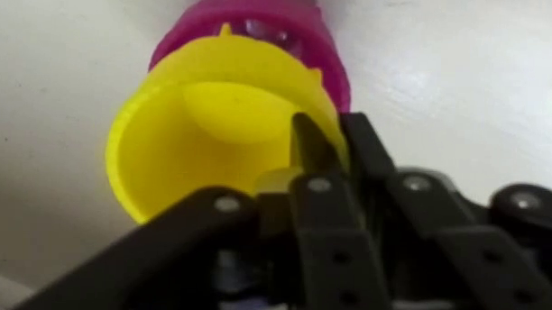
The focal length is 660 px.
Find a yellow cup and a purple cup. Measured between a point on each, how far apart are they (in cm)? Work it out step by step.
Yellow cup: at (199, 133), depth ≈ 18.8 cm
Purple cup: at (268, 13), depth ≈ 17.5 cm
Offset in the image plane ≈ 3.8 cm
Depth offset = 18.8 − 17.5 = 1.3 cm
Total distance = √(offset in the image plane² + depth offset²) = √(3.8² + 1.3²) = 4.0 cm
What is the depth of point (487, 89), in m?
0.21
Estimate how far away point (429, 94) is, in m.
0.21
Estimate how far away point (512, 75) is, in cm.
20.5
